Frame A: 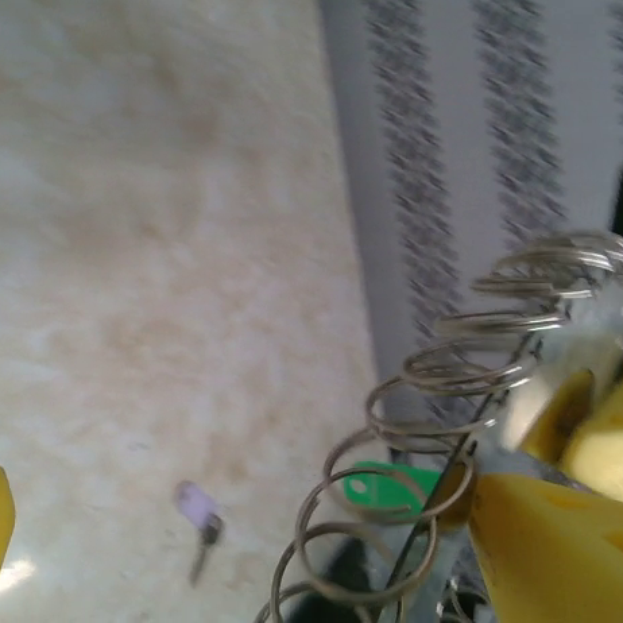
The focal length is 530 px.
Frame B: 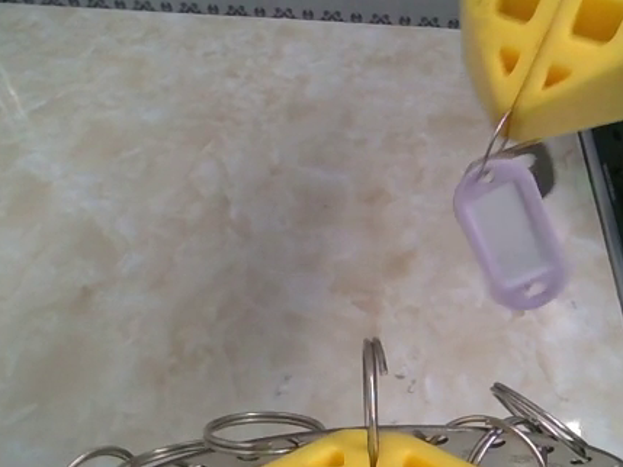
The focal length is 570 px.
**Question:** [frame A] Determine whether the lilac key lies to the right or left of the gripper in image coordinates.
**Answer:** left

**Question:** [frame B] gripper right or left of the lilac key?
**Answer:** left

